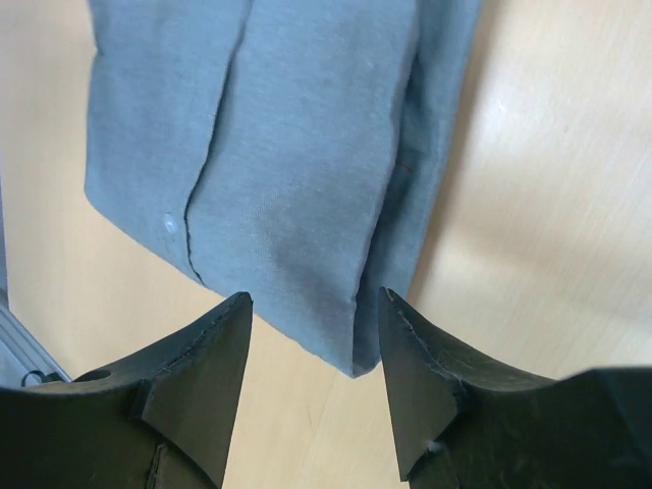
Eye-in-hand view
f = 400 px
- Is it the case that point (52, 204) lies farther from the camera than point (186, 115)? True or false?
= True
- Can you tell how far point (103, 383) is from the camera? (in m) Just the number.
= 0.066
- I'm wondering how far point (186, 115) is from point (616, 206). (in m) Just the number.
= 0.224
